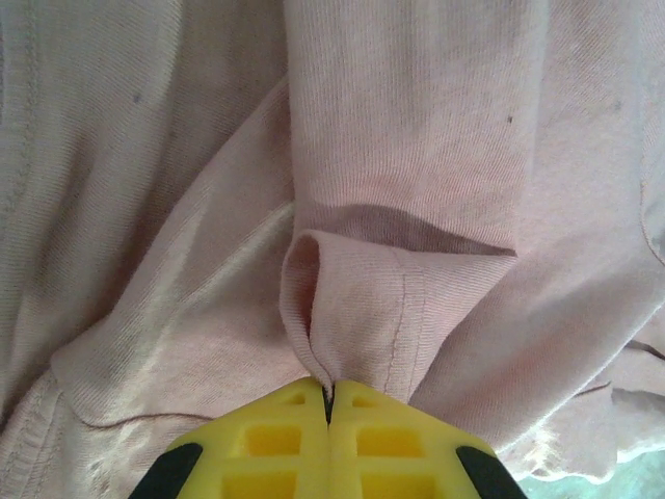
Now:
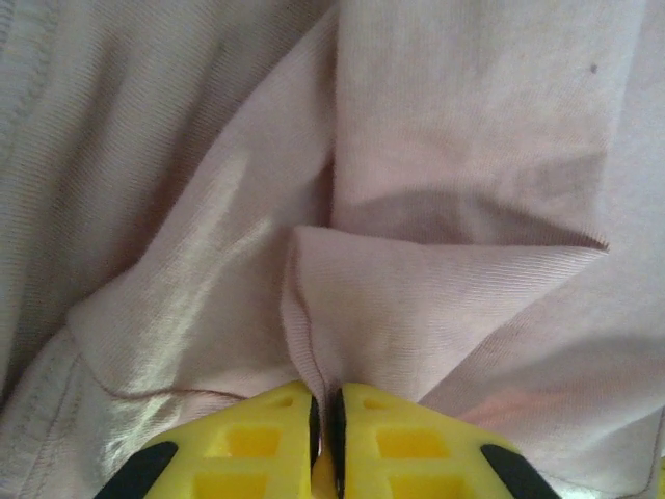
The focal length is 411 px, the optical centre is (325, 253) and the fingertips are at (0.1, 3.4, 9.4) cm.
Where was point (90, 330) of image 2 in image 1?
[70, 373]
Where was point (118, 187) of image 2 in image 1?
[90, 256]
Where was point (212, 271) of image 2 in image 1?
[172, 318]
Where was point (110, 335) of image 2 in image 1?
[86, 378]
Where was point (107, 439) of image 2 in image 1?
[86, 461]
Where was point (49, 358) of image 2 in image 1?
[36, 395]
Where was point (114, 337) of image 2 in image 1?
[89, 379]
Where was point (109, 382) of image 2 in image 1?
[87, 415]
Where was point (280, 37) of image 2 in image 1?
[224, 122]
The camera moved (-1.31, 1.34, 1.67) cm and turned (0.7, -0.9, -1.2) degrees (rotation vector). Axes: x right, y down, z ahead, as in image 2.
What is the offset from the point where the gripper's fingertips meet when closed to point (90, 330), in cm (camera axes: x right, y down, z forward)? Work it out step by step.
Match in image 1: (70, 373)
Lens distortion: small
Without the rotation = (70, 373) rotated by (-0.7, 0.9, 1.2) degrees = (75, 372)
Shift in y = 372 - 330 = 42 px
Pixels from centre = 372 - 253 = 119 px
Depth = (focal length * move down - pixels from centre * move ahead) / shift = (411 * 1.34 - 119 * 1.67) / 42 = (550.74 - 198.73) / 42 = 352.01 / 42 = 8.4 cm
Right of the camera = (x - centre x) * depth / focal length = (90 - 325) * 8.4 / 411 = -4.8 cm
Down from the camera = (y - centre y) * depth / focal length = (330 - 253) * 8.4 / 411 = 1.6 cm
From the fingertips = (right, down, depth) - fingertips = (-4.8, 1.6, 8.4) - (0.1, 3.4, 9.4) = (-4.9, -1.8, -1.0) cm
Between the fingers? no
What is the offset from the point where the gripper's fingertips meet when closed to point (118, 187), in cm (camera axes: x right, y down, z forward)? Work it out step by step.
Match in image 1: (90, 256)
Lens distortion: small
Without the rotation = (90, 256) rotated by (-0.7, 0.9, 1.2) degrees = (98, 256)
Shift in y = 256 - 187 = 69 px
Pixels from centre = 256 - 253 = 3 px
Depth = (focal length * move down - pixels from centre * move ahead) / shift = (411 * 1.34 - 3 * 1.67) / 69 = (550.74 - 5.01) / 69 = 545.73 / 69 = 7.9 cm
Right of the camera = (x - centre x) * depth / focal length = (118 - 325) * 7.9 / 411 = -4.0 cm
Down from the camera = (y - centre y) * depth / focal length = (187 - 253) * 7.9 / 411 = -1.3 cm
From the fingertips = (right, down, depth) - fingertips = (-4.0, -1.3, 7.9) - (0.1, 3.4, 9.4) = (-4.1, -4.7, -1.5) cm
Between the fingers? no
